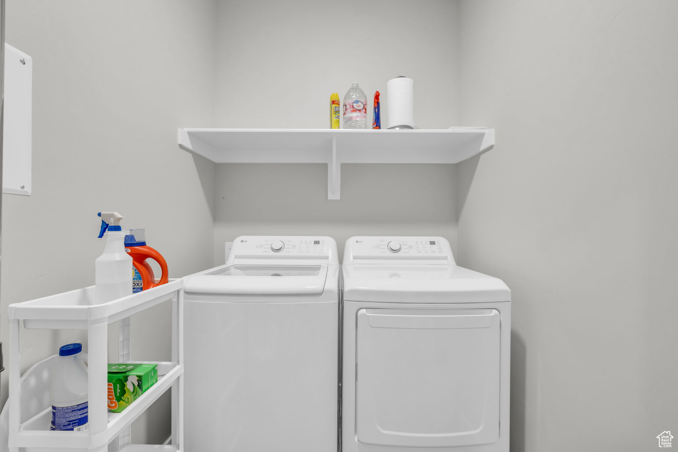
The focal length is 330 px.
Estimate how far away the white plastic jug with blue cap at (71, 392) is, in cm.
70.4
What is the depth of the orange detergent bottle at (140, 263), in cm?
85.4
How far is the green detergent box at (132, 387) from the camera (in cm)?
77.2
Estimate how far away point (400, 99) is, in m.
1.62
